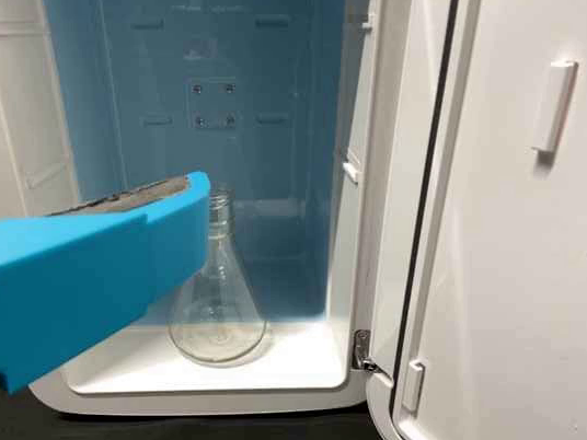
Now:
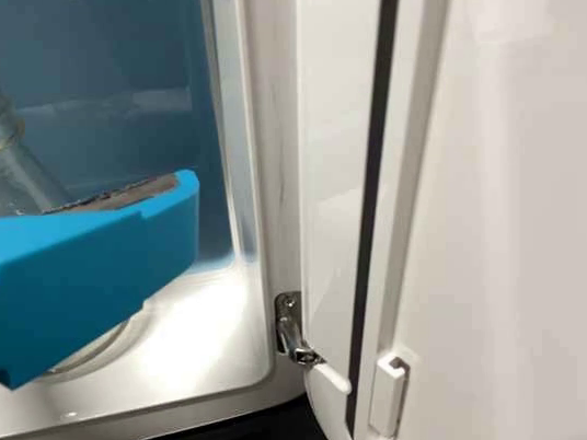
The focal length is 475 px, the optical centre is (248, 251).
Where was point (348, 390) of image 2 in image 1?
[392, 385]
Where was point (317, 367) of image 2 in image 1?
[375, 374]
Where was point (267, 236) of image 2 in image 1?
[356, 296]
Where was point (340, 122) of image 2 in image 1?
[400, 245]
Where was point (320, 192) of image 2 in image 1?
[388, 275]
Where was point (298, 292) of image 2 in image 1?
[369, 331]
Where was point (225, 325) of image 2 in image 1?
[317, 353]
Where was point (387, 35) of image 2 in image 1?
[421, 217]
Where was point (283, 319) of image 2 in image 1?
[358, 345]
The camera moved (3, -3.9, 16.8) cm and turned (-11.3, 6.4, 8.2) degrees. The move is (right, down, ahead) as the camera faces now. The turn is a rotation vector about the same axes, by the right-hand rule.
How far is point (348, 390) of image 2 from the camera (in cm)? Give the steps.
Match in image 1: (392, 385)
Lens distortion: small
With the camera's turn undone = (392, 385) rotated by (11.3, -6.4, -8.2) degrees = (342, 269)
Disparity in y = 269 − 390 = -121 px
Pixels from centre = 269 − 251 = 18 px
Depth = (focal length × move down − pixels from centre × move ahead) / disparity = (475 × (-3.9) − 18 × 16.8) / (-121) = (-1852.5 − 302.4) / (-121) = -2154.9 / (-121) = 17.8 cm
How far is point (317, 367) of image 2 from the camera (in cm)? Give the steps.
Match in image 1: (375, 374)
Lens distortion: small
With the camera's turn undone = (375, 374) rotated by (11.3, -6.4, -8.2) degrees = (326, 262)
Disparity in y = 262 − 367 = -105 px
Pixels from centre = 262 − 251 = 11 px
Depth = (focal length × move down − pixels from centre × move ahead) / disparity = (475 × (-3.9) − 11 × 16.8) / (-105) = (-1852.5 − 184.8) / (-105) = -2037.3 / (-105) = 19.4 cm
